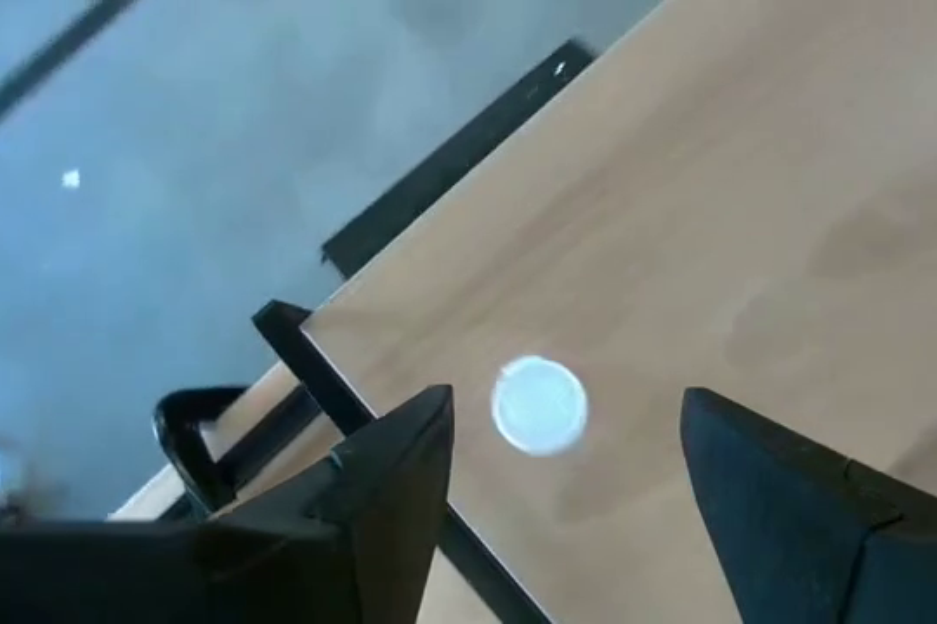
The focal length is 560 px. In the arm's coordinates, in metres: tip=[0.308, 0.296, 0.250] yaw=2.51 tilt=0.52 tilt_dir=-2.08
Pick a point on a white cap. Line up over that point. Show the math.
White cap: at (542, 408)
Going straight down, the gripper lands at: (575, 411)
Gap right in the picture ≈ -0.013 m
Gap up in the picture ≈ 0.001 m
Picture right, in the arm's axes = (cos(yaw), sin(yaw)) = (cos(2.51), sin(2.51)) = (-0.807, 0.590)
Picture up, in the arm's axes = (-sin(yaw), cos(yaw)) = (-0.590, -0.807)
Move = gap right × picture right + gap up × picture up = -0.013 × (-0.807, 0.590) + 0.001 × (-0.590, -0.807) = (0.010, -0.008) m
New position = tip + move = (0.308, 0.296) + (0.010, -0.008) = (0.318, 0.288) m
Length of the move = √(0.010² + (-0.008)²) = 0.013 m
Lined up already (within 0.02 m)? 0.013 < 0.02, so yes
